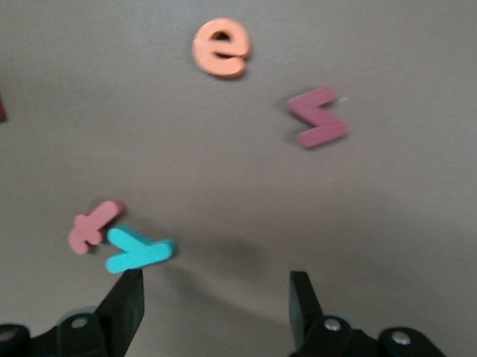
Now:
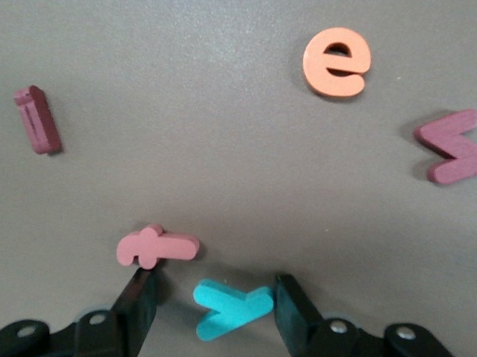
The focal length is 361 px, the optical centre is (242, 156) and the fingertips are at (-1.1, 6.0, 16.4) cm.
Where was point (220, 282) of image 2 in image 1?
[131, 227]
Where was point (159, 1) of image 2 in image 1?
out of view
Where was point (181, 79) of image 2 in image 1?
[102, 61]
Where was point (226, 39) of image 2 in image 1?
[137, 28]
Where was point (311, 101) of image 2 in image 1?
[204, 80]
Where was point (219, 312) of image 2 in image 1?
[128, 252]
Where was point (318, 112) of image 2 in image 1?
[210, 88]
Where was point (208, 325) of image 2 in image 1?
[119, 263]
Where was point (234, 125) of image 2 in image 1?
[145, 100]
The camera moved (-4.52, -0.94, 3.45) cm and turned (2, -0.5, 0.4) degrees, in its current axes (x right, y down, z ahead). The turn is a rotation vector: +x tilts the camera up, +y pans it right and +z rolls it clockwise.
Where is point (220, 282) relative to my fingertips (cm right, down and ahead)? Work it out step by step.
Match in image 1: (131, 227)
Lens distortion: small
Corrected for the turn = (131, 227) rotated by (-2, 0.5, -0.4) degrees = (134, 241)
Shift in x = 134 - 220 = -86 px
Pixels from centre = 134 - 242 = -108 px
Depth = (focal length * move right - pixels from centre * move ahead) / shift = (361 * (-4.52) - (-108) * 3.45) / (-86) = (-1631.72 - (-372.6)) / (-86) = -1259.12 / (-86) = 14.6 cm
Right of the camera = (x - centre x) * depth / focal length = (220 - 242) * 14.6 / 361 = -0.9 cm
Down from the camera = (y - centre y) * depth / focal length = (282 - 156) * 14.6 / 361 = 5.1 cm
From the fingertips = (right, down, depth) - fingertips = (-0.9, 5.1, 14.6) - (-1.1, 6.0, 16.4) = (0.2, -0.9, -1.8) cm
Between the fingers? maybe
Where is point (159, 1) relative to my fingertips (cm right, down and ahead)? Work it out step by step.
Match in image 1: out of view, so can't triangulate
Depth ~ 15.0 cm
Right of the camera = (x - centre x) * depth / focal length = (159 - 242) * 15.0 / 361 = -3.4 cm
Down from the camera = (y - centre y) * depth / focal length = (1 - 156) * 15.0 / 361 = -6.4 cm
From the fingertips = (right, down, depth) - fingertips = (-3.4, -6.4, 15.0) - (-1.1, 6.0, 16.4) = (-2.3, -12.4, -1.4) cm
Between the fingers? no
